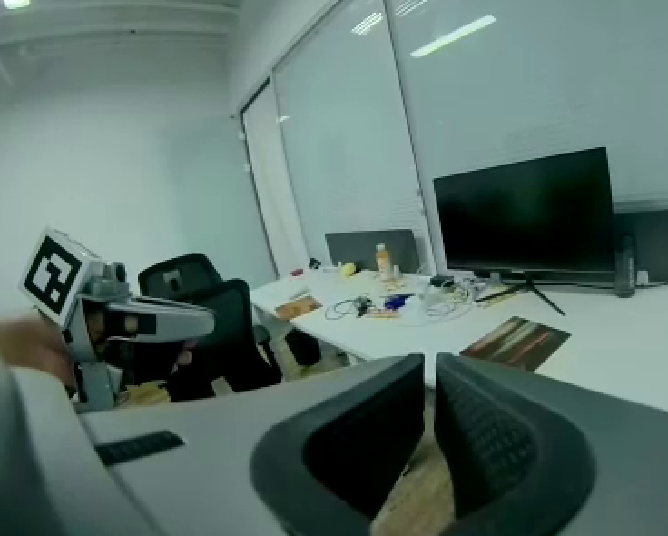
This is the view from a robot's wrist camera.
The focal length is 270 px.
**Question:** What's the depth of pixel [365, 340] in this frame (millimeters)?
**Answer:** 933 millimeters.

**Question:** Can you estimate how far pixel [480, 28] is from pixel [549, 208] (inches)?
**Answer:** 29.9 inches.

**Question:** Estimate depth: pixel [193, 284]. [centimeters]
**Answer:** 115.7 centimeters.

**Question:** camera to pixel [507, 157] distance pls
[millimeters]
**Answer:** 803 millimeters.

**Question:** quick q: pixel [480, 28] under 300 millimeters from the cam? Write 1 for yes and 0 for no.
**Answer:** 0

